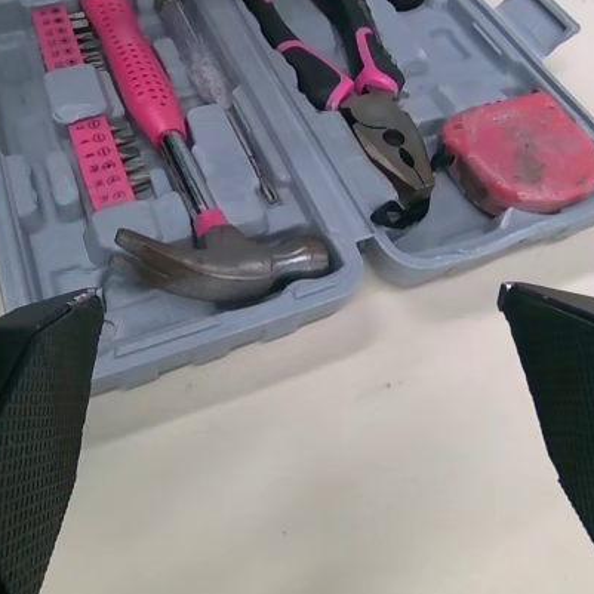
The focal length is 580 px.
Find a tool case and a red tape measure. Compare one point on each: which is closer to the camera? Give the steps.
Tool case: at (459, 48), depth ≈ 28.2 cm
Red tape measure: at (519, 151), depth ≈ 23.3 cm
Comparison: 23.3 < 28.2
Closer to the camera: red tape measure
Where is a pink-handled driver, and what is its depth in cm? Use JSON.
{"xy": [135, 58], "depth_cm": 25.0}
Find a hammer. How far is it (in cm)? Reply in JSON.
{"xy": [215, 258], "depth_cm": 19.8}
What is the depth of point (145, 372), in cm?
18.5
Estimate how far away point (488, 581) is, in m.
0.166
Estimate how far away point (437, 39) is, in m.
0.286
